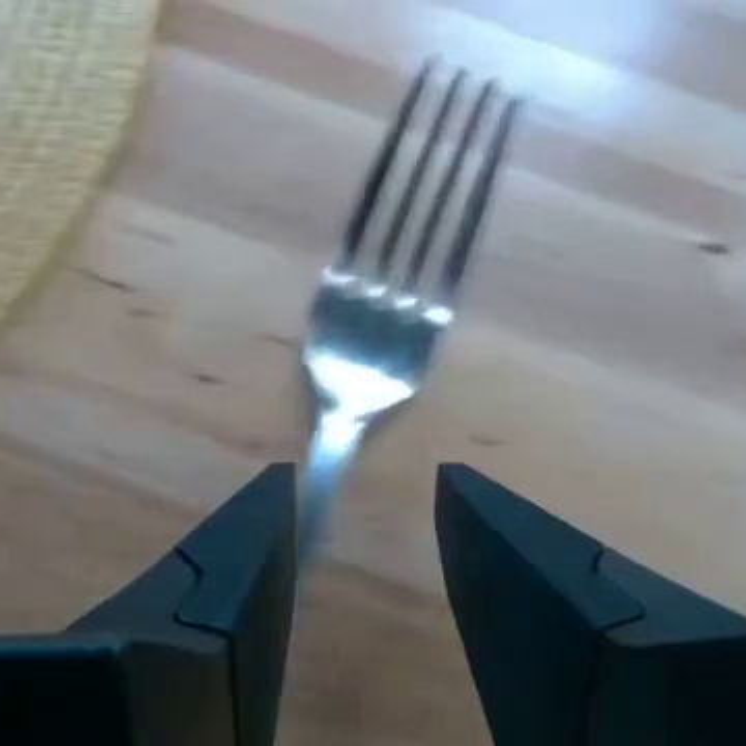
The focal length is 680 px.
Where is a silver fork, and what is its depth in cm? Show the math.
Position in the image: (384, 311)
Edges: (319, 285), (436, 338)
Apparent span = sqrt((436 - 319)**2 + (338 - 285)**2) = 128 px
Actual span ~ 2.7 cm
Depth = focal length * actual span / apparent span = 680 * 2.7 / 128 = 14.3 cm
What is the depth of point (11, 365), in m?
0.126
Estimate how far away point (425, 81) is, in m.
0.164
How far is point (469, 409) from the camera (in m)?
0.136
